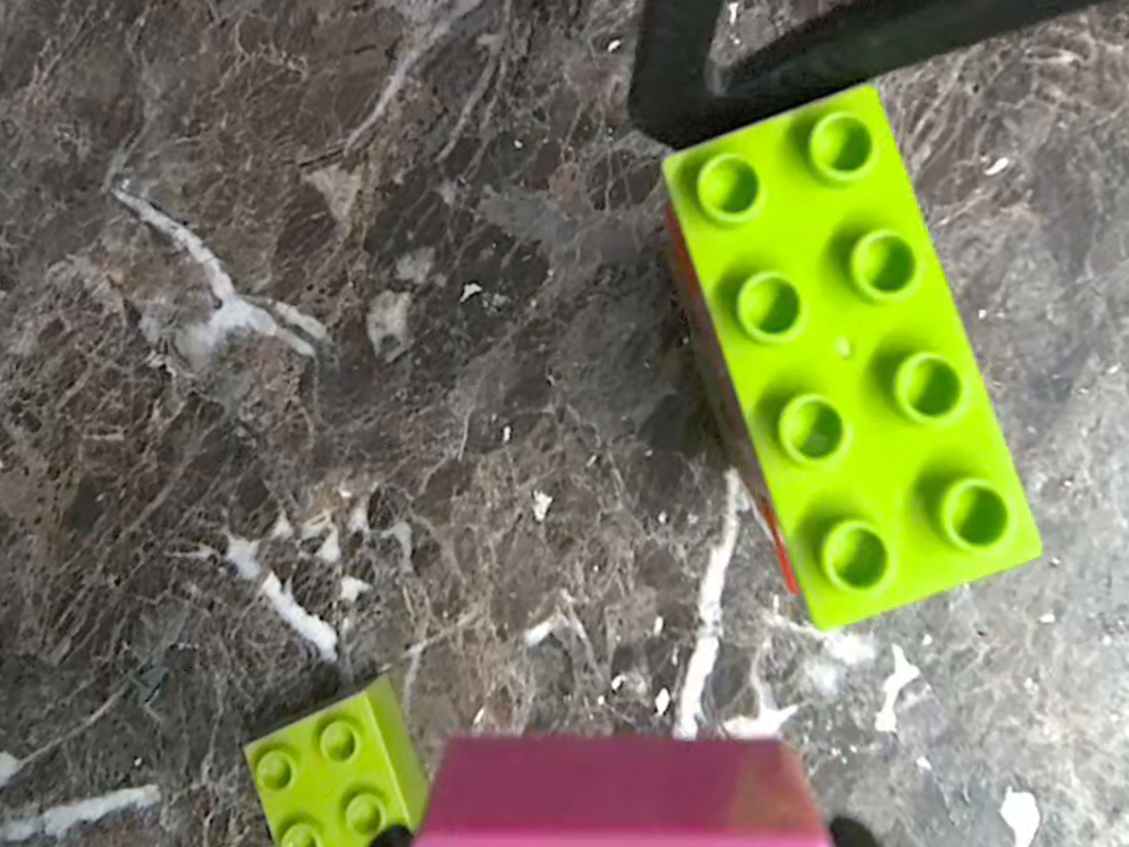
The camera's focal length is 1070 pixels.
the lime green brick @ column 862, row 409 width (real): 33mm
